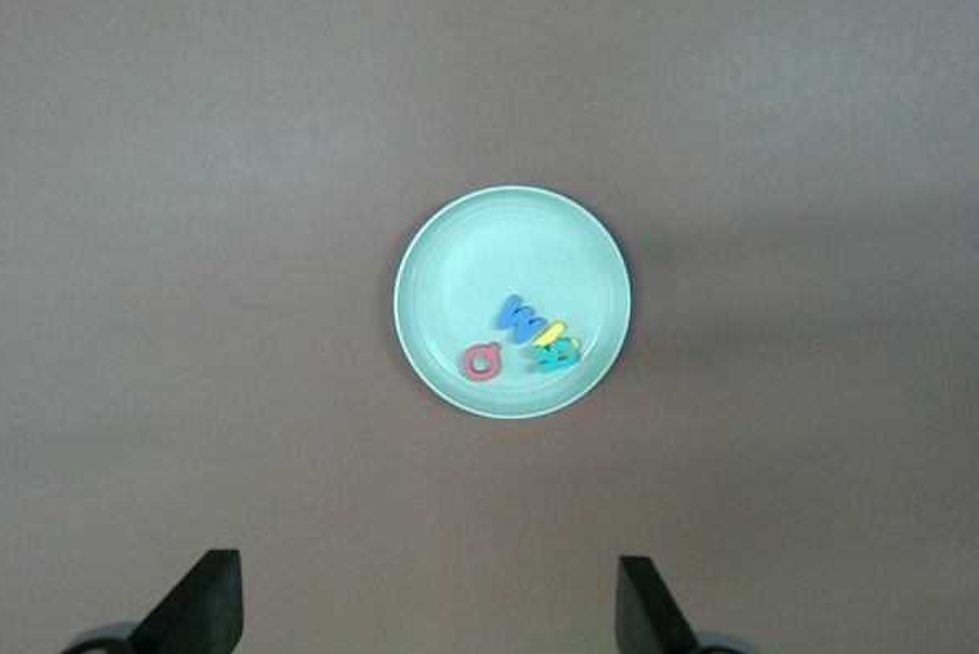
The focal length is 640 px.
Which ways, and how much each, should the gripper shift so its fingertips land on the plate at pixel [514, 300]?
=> Right: 4.7 cm, up: 6.7 cm, forward: 39.7 cm
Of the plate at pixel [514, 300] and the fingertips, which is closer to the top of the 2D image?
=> The plate at pixel [514, 300]
